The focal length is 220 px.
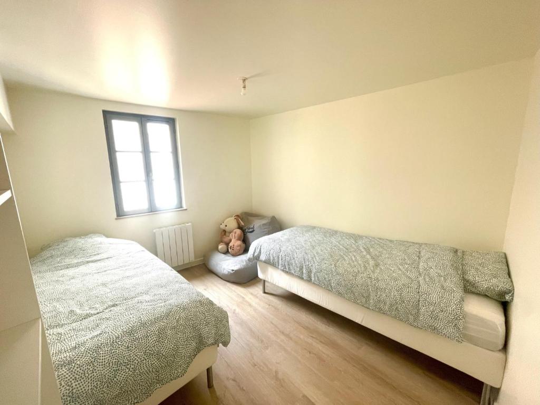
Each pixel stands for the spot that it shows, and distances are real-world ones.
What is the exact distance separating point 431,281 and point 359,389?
918 mm

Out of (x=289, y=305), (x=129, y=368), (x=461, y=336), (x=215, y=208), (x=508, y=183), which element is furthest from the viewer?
(x=215, y=208)

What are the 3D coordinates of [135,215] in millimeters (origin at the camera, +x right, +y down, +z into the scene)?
(-1793, 169, 2924)

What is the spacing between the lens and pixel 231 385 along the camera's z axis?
1.58 meters

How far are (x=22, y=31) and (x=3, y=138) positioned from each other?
1575 millimetres

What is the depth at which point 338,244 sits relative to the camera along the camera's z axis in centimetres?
241

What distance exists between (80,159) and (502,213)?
422 centimetres

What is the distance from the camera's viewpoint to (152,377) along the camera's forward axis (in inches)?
44.6

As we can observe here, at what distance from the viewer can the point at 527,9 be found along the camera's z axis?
3.56 ft

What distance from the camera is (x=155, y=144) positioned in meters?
3.07

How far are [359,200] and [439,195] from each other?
78 cm

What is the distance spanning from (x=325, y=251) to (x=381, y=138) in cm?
141

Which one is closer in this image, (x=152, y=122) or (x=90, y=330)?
(x=90, y=330)

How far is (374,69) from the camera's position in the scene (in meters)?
1.83

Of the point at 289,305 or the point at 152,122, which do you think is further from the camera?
the point at 152,122

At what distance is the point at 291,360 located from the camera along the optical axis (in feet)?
5.84

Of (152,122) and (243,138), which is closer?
(152,122)

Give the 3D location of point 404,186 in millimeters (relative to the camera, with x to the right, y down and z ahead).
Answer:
(1443, -170, 2354)

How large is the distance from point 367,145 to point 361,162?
0.20 m

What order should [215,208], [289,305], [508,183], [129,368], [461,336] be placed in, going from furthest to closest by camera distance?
[215,208], [289,305], [508,183], [461,336], [129,368]

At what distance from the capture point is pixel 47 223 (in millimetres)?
2359

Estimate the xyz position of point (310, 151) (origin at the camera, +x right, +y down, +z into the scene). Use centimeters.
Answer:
(58, -73, 313)

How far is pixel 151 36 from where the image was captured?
4.25ft
